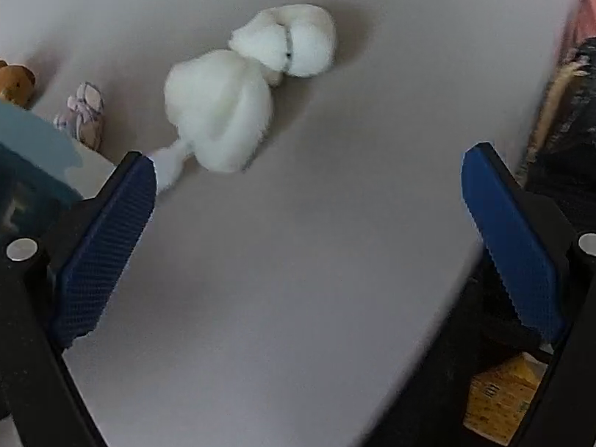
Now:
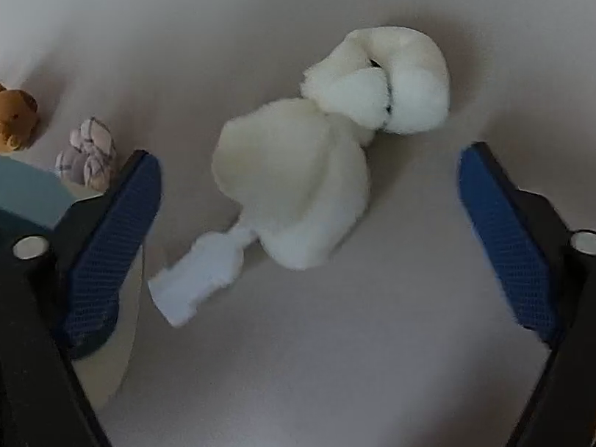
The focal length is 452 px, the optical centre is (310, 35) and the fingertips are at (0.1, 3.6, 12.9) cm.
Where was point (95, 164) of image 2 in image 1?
[86, 116]
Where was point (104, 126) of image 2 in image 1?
[96, 88]
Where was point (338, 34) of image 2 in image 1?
[261, 8]
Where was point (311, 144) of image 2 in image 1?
[231, 80]
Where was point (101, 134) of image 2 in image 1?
[92, 94]
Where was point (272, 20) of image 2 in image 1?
[220, 8]
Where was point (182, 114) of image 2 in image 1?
[153, 74]
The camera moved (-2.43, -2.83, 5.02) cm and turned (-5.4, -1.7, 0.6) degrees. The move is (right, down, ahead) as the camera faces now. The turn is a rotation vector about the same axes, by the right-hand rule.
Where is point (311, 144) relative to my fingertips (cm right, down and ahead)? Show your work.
Same point in image 1: (231, 80)
Lens distortion: small
Without the rotation = (231, 80) rotated by (5.4, 1.7, -0.6) degrees = (245, 38)
Disparity in y = 38 - 144 = -106 px
Pixels from centre = 38 - 35 = 3 px
Depth = (focal length · move down - pixels from centre · move ahead) / disparity = (452 · (-2.83) - 3 · 5.02) / (-106) = (-1279.16 - 15.06) / (-106) = -1294.22 / (-106) = 12.2 cm
Right of the camera = (x - centre x) · depth / focal length = (311 - 310) · 12.2 / 452 = 0.0 cm
Down from the camera = (y - centre y) · depth / focal length = (144 - 35) · 12.2 / 452 = 2.9 cm
Offset = (right, down, depth) - fingertips = (0.0, 2.9, 12.2) - (0.1, 3.6, 12.9) = (-0.1, -0.7, -0.7) cm
Between the fingers? yes
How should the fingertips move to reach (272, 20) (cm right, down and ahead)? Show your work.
Same point in image 1: (220, 8)
Lens distortion: small
Without the rotation = (220, 8) rotated by (5.4, 1.7, -0.6) degrees = (233, -34)
Disparity in y = -34 - 20 = -54 px
Pixels from centre = -34 - 35 = -69 px
Depth = (focal length · move down - pixels from centre · move ahead) / disparity = (452 · (-2.83) - (-69) · 5.02) / (-54) = (-1279.16 - (-346.38)) / (-54) = -932.78 / (-54) = 17.3 cm
Right of the camera = (x - centre x) · depth / focal length = (272 - 310) · 17.3 / 452 = -1.5 cm
Down from the camera = (y - centre y) · depth / focal length = (20 - 35) · 17.3 / 452 = -0.6 cm
Offset = (right, down, depth) - fingertips = (-1.5, -0.6, 17.3) - (0.1, 3.6, 12.9) = (-1.6, -4.2, 4.4) cm
Between the fingers? no
